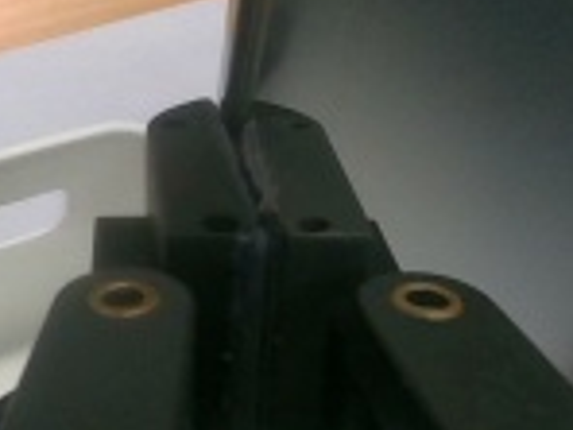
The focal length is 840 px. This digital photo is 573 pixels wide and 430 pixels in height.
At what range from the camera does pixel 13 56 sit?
334 mm

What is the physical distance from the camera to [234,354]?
8.9 cm

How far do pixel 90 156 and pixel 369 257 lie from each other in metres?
0.141

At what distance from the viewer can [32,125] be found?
0.320 meters

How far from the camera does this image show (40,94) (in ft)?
1.078

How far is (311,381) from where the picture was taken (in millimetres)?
89

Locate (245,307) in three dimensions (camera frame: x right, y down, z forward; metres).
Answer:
(-0.004, 0.010, 0.089)

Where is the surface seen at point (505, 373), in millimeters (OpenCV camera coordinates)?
(18, 13, 71)

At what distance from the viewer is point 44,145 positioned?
206mm

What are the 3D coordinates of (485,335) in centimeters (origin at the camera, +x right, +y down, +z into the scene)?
(1.7, 1.1, 7.6)

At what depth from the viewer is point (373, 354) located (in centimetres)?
7.6

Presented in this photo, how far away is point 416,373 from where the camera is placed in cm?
7.0

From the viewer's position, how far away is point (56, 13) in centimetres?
37.7
